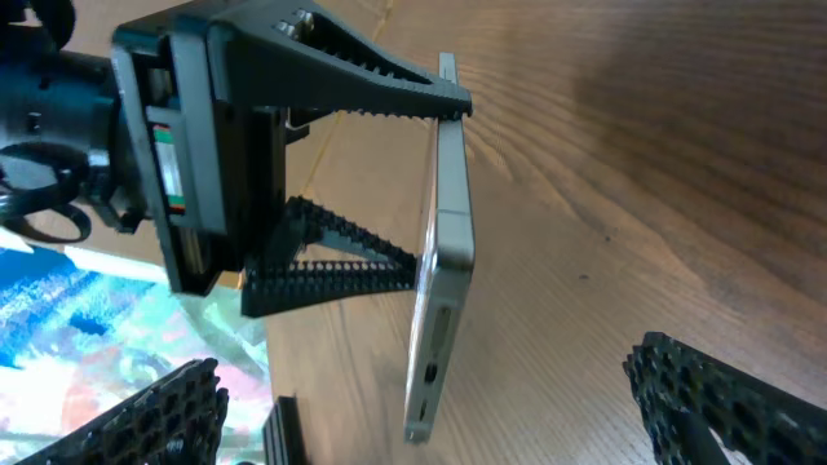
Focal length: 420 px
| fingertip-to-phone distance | 3.1 cm |
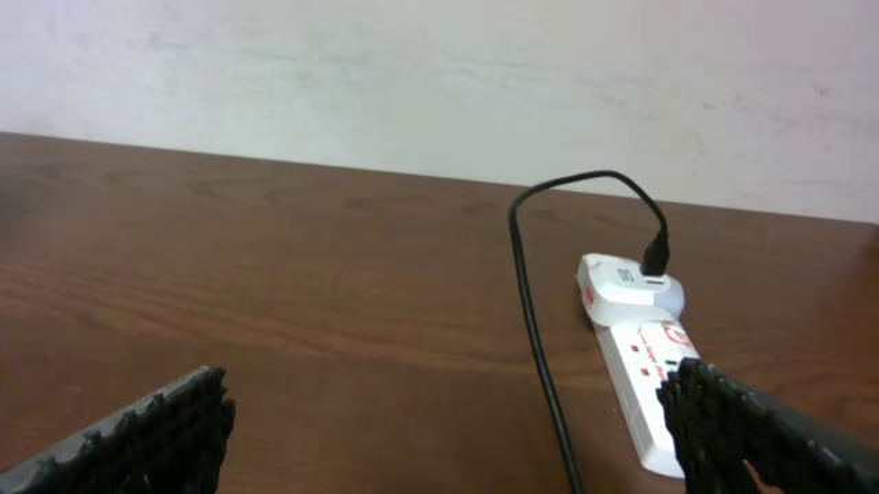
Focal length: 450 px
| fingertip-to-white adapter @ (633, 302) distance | 27.2 cm |
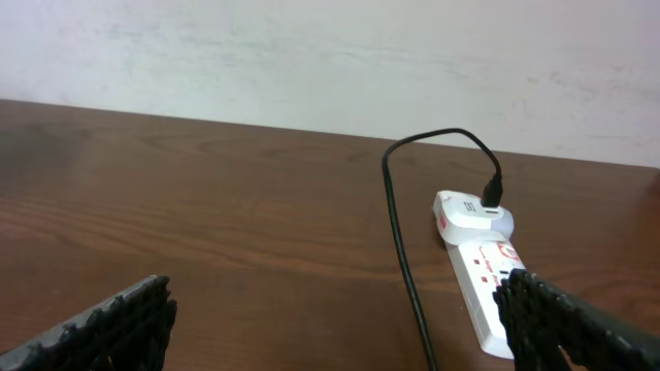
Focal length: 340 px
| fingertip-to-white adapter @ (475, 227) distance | 27.3 cm |
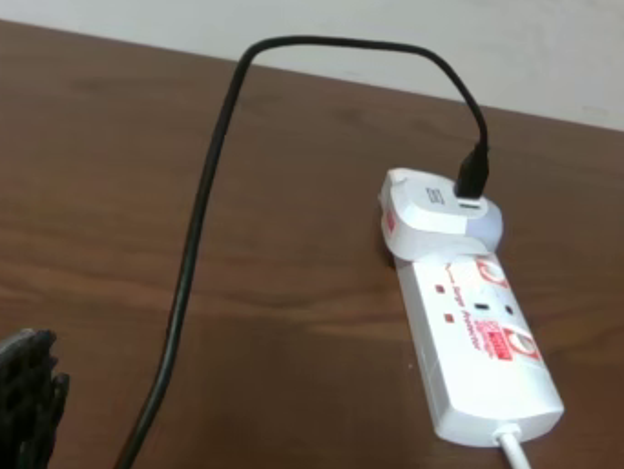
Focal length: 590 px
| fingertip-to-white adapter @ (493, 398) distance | 21.1 cm |
